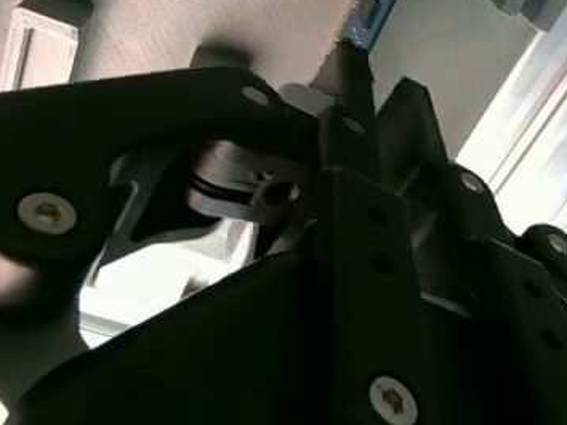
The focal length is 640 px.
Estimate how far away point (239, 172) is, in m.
0.111
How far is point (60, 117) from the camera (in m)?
0.089
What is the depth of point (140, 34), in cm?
18.3
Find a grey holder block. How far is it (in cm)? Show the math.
Pixel: (50, 20)
Opposite edges: (8, 35), (77, 49)
Size in the image = sqrt((77 - 8)^2 + (49 - 35)^2) = 70 px
Real size ≈ 1.8 cm
Depth = focal length * real size / size in the image = 640 * 1.8 / 70 = 16.5 cm
